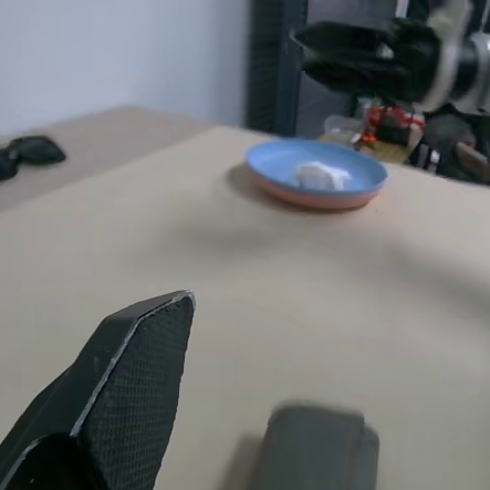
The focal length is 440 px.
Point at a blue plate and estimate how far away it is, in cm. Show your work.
Pixel: (291, 155)
Endpoints: (246, 162), (386, 173)
Size in pixels = sqrt((386 - 246)**2 + (173 - 162)**2) = 140 px
Physical size ~ 19.2 cm
Distance = focal length * physical size / size in pixels = 440 * 19.2 / 140 = 60.3 cm
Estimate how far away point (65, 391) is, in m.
0.06
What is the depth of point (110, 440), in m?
0.06
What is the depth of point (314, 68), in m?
0.35
